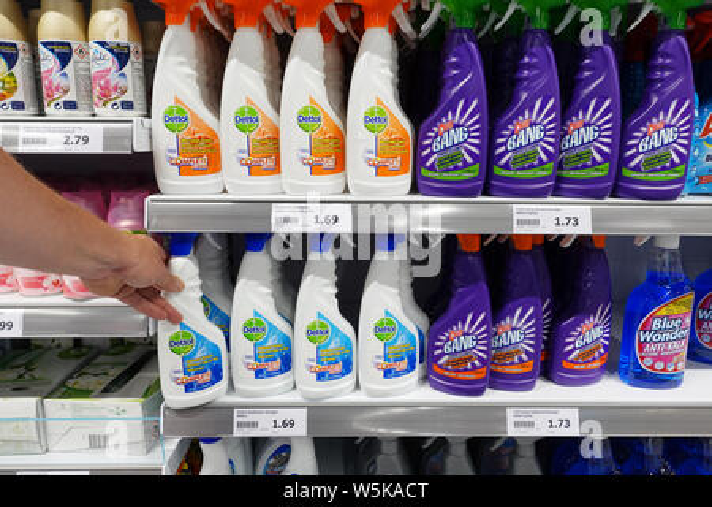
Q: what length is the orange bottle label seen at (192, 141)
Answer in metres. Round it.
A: About 0.10 metres.
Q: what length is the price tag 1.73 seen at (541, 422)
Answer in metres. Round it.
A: About 0.09 metres.
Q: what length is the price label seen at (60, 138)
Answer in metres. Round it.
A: About 0.10 metres.
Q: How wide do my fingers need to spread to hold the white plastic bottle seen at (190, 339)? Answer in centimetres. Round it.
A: About 8 centimetres.
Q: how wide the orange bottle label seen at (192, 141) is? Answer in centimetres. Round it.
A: About 6 centimetres.
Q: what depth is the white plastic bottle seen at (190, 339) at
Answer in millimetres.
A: About 778 millimetres.
